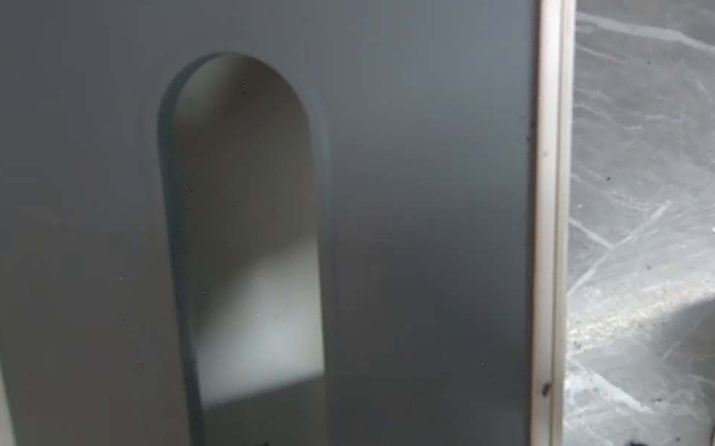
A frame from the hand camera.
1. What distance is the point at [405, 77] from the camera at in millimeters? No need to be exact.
Depth: 87 millimeters.
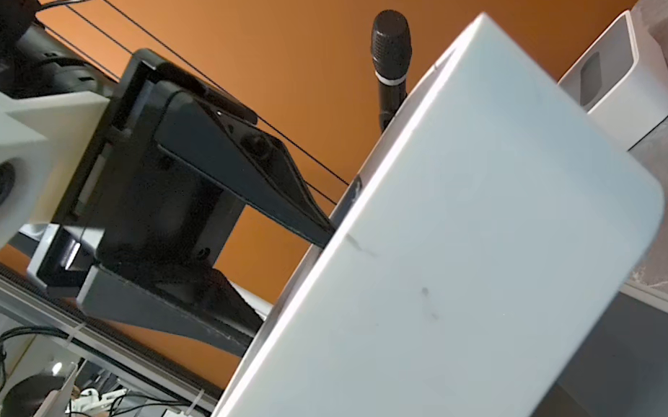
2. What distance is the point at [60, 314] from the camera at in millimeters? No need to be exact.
Depth: 801 millimeters.
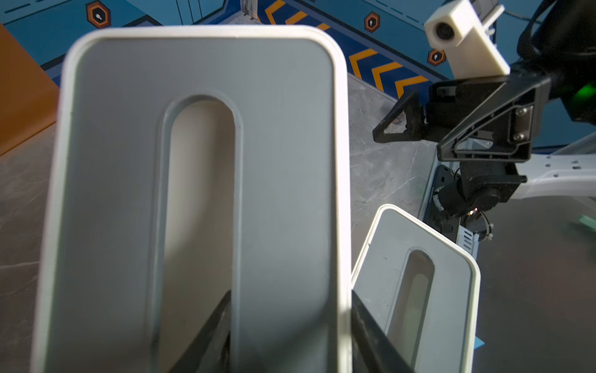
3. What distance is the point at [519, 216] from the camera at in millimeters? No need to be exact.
Depth: 506 millimeters.
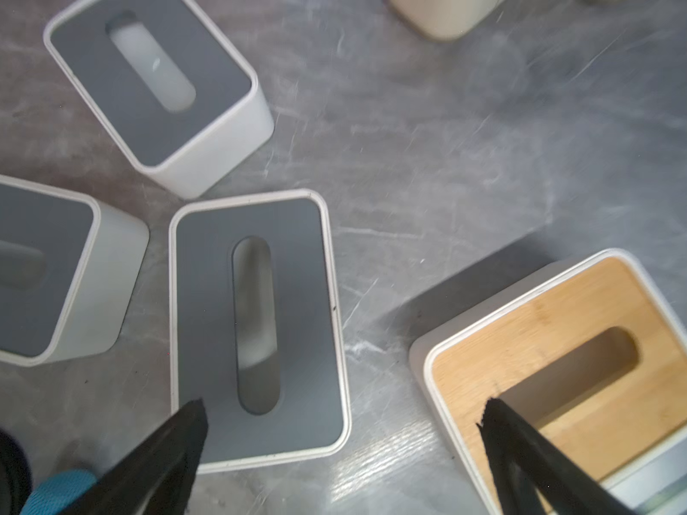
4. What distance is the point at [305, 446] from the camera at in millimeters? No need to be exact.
Depth: 195 millimeters.
